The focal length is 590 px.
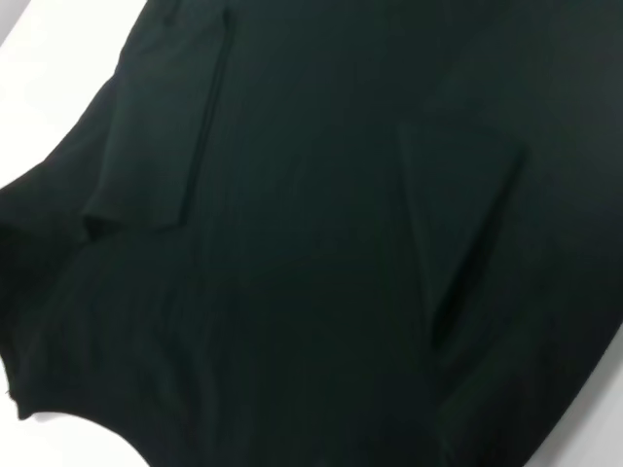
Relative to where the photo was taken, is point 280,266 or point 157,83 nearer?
point 280,266

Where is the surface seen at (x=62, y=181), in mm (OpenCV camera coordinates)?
(-204, -43, 477)

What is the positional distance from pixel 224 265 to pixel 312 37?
15.8 centimetres

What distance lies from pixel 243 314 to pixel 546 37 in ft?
0.654

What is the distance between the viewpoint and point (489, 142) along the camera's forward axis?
0.880ft

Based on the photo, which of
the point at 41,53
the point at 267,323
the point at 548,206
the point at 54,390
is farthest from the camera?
the point at 41,53

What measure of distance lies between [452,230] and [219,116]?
0.201m

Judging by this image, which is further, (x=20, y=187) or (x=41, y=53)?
(x=41, y=53)

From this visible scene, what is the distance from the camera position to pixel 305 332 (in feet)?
0.920

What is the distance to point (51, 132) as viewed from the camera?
0.536 metres

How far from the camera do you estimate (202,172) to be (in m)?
0.379

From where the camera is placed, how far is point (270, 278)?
308mm

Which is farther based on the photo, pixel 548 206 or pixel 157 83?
pixel 157 83

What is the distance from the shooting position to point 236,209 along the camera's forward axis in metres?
0.345

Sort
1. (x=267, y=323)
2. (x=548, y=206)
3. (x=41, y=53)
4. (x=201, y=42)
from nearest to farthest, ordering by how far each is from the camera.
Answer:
(x=548, y=206)
(x=267, y=323)
(x=201, y=42)
(x=41, y=53)

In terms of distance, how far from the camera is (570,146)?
0.247 metres

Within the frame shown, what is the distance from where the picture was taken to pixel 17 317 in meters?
0.437

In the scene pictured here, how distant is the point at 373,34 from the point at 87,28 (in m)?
0.376

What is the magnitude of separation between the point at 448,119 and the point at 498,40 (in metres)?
0.047

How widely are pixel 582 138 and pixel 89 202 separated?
0.341m

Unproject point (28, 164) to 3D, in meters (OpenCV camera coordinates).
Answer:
(-0.259, -0.063, 0.534)

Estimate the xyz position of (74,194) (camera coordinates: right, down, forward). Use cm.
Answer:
(-18.9, -3.2, 46.4)

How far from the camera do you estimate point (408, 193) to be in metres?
0.282
